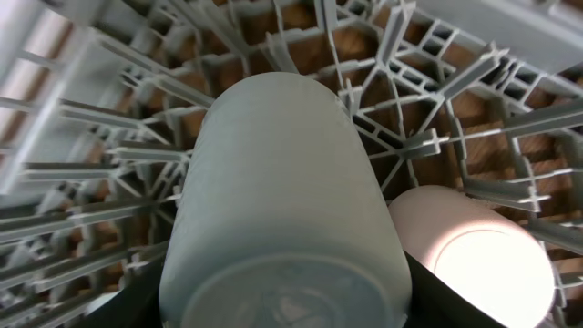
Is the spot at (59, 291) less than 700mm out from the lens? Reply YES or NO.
YES.
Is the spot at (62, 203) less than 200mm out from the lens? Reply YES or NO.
NO.
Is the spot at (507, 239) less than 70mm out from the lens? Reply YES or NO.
NO.
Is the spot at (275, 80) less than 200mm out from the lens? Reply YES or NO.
YES.
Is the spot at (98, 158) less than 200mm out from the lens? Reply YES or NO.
NO.
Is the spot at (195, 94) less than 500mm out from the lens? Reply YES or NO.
YES.
